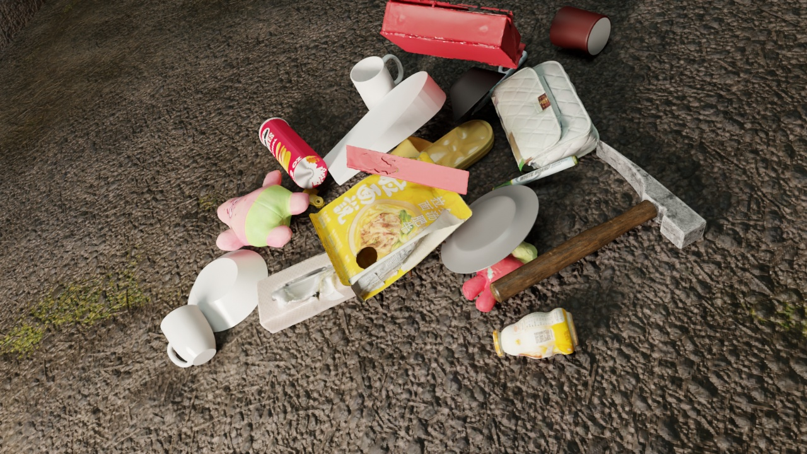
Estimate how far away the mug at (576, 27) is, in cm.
107.6
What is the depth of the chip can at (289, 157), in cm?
116.2
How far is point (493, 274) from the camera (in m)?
0.843
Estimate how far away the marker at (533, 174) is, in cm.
93.7
